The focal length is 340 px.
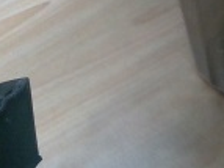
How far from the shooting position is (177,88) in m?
0.172

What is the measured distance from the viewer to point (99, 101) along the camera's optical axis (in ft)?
0.589

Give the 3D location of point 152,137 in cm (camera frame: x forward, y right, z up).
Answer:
(16.1, 2.0, -2.5)

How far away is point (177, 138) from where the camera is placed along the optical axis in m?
0.157

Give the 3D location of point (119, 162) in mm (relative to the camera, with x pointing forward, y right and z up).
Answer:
(158, 4, -36)

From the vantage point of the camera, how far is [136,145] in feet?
0.527

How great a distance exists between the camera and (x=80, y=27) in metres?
0.213

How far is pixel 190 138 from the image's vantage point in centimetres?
15.5

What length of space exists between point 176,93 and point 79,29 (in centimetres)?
7.7

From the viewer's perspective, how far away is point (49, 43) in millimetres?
212

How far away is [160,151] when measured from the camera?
0.156 m

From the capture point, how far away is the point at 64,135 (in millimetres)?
174

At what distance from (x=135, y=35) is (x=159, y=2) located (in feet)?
0.094

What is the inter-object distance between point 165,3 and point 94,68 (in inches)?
2.36

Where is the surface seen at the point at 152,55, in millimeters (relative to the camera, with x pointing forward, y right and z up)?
(187, 23, 16)

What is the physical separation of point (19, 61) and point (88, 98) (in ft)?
0.174
